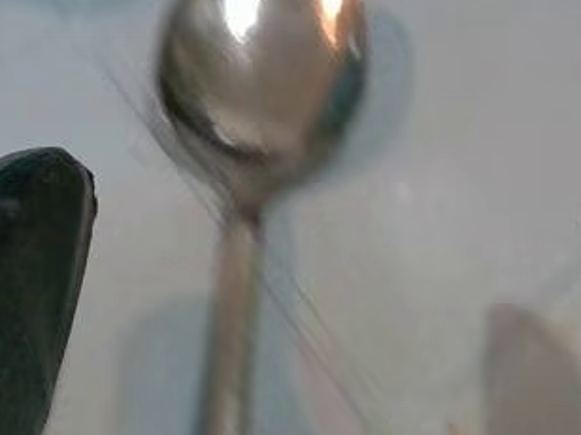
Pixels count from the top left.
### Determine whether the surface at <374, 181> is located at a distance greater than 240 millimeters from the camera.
no

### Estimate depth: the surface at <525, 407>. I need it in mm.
125 millimeters

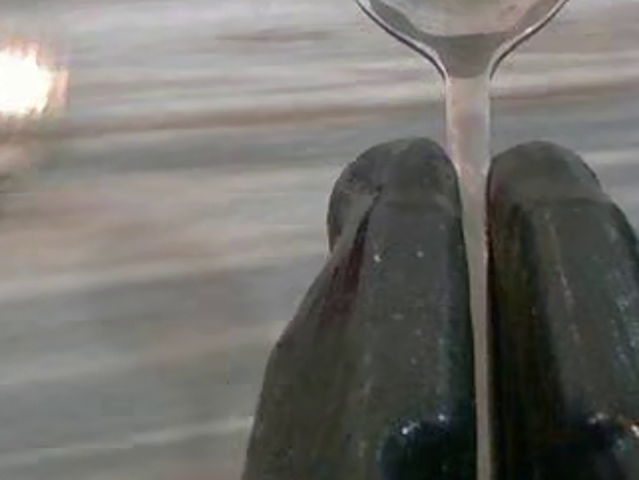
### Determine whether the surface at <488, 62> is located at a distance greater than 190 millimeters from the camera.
no

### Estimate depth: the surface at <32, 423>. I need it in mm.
149 millimeters

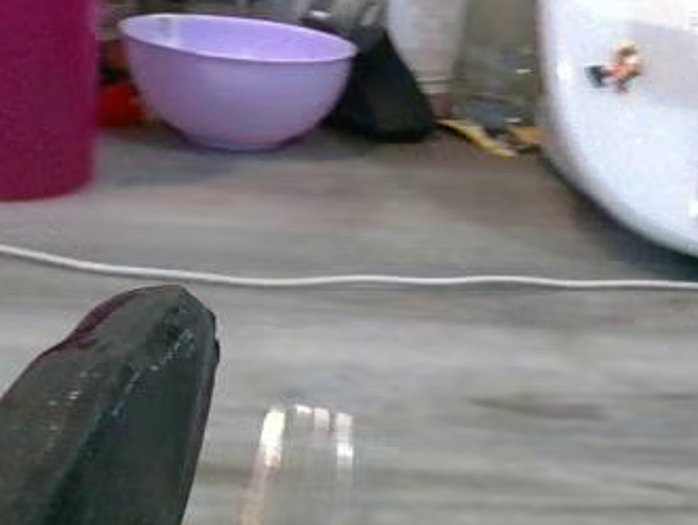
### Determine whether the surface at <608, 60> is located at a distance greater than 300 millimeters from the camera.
yes

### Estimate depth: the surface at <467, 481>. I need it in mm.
222 millimeters

